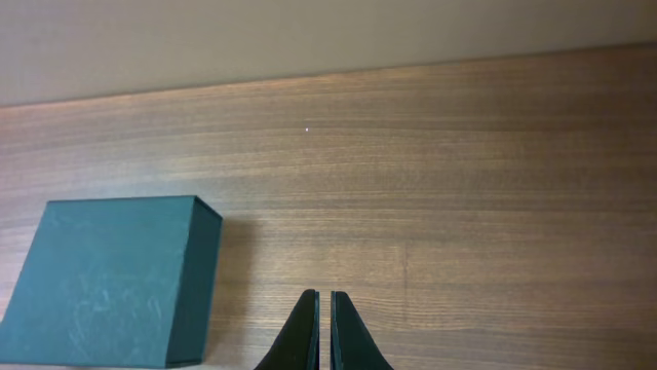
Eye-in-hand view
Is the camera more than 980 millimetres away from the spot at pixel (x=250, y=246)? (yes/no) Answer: no
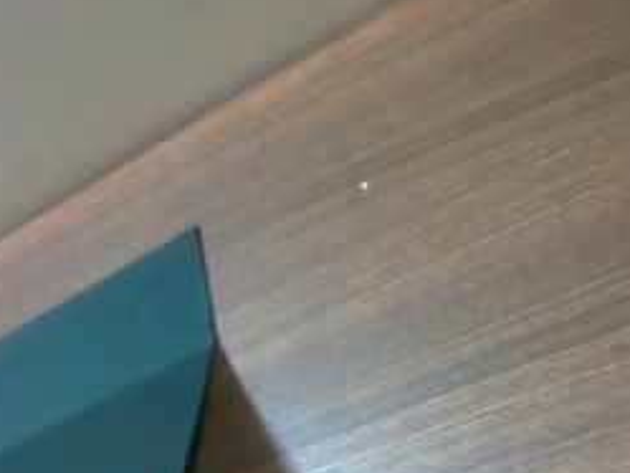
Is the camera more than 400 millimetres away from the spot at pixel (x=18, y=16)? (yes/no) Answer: yes
